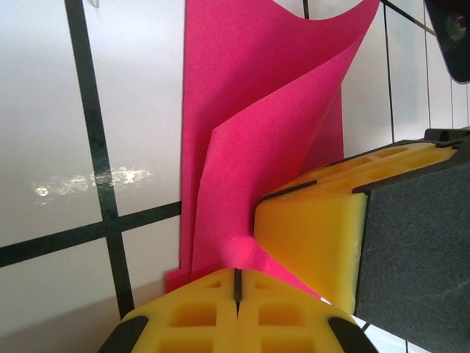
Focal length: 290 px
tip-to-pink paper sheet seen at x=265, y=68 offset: 1.1 centimeters right / 6.1 centimeters up / 5.0 centimeters forward
